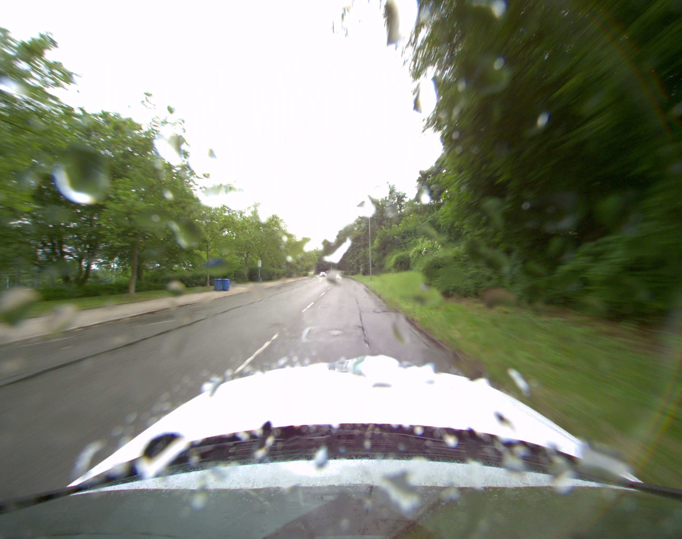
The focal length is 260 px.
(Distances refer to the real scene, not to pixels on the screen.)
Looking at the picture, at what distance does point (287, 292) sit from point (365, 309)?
1033 centimetres

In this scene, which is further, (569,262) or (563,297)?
(563,297)

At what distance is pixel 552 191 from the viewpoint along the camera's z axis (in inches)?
186

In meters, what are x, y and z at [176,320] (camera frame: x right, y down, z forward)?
(-6.02, 1.83, 9.06)

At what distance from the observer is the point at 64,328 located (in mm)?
7968

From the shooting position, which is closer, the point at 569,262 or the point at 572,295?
the point at 569,262

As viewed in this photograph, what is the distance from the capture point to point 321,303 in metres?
12.2

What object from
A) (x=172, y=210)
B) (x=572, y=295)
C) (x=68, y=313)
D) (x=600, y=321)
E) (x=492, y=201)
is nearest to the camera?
(x=600, y=321)

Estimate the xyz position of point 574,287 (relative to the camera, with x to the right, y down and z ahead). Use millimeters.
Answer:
(5041, 421, 5633)

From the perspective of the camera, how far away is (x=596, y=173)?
3.64 m

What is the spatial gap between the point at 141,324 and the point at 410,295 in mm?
9936

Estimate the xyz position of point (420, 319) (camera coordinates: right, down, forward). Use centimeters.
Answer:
(198, 135, 680)

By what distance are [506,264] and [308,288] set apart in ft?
61.9

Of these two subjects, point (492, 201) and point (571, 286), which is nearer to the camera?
point (571, 286)

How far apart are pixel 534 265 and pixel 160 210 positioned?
58.2 feet

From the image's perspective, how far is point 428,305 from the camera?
7847mm

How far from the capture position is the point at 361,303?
1179 centimetres

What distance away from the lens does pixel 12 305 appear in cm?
1203

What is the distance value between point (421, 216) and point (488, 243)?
39614 mm

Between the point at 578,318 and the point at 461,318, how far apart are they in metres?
2.04

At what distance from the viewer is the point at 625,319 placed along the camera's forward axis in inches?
170

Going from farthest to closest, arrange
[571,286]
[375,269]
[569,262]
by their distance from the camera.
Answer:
[375,269], [571,286], [569,262]

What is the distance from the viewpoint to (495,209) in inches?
244
